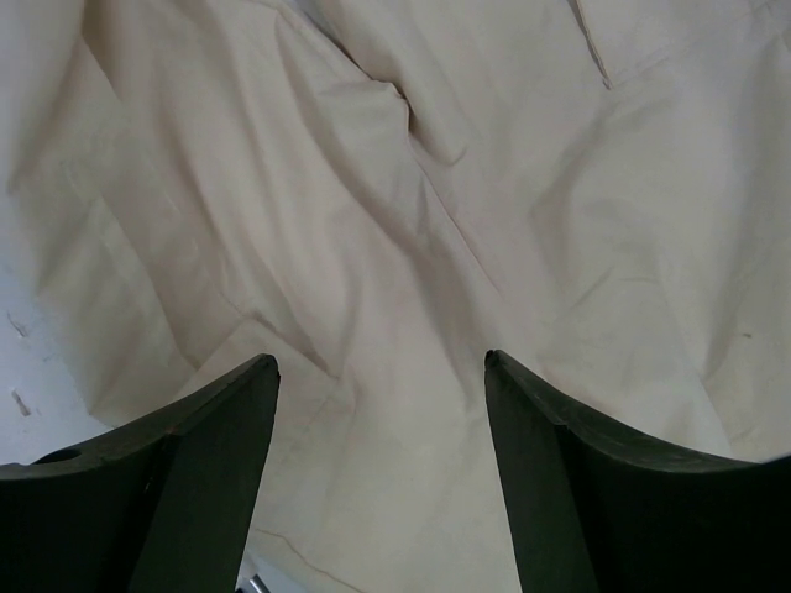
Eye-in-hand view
<question>Determine whether the gripper is lined up with the fabric @ column 408, row 224 to a tolerance of 3 cm.
a. Yes b. No</question>
<answer>b</answer>
<question>gripper pushed 25 cm where it points... still short of the fabric @ column 408, row 224?
a. Yes b. No</question>
<answer>b</answer>
